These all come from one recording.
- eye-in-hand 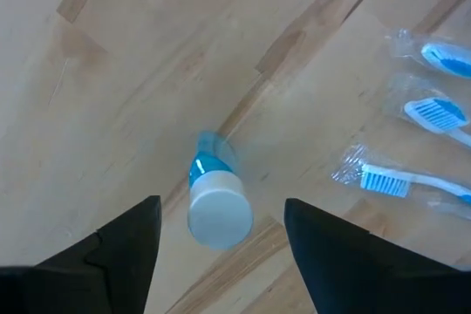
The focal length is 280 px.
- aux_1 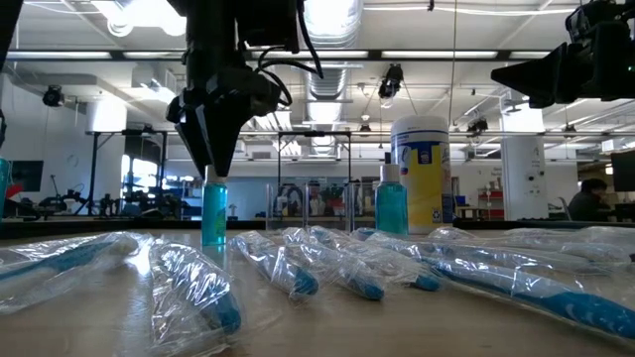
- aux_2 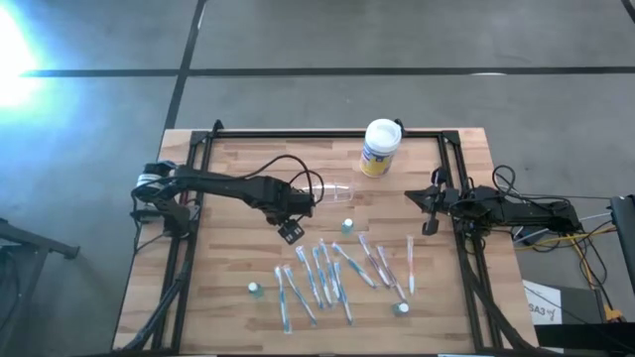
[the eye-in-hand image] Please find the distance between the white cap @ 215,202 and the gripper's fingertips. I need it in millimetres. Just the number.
16
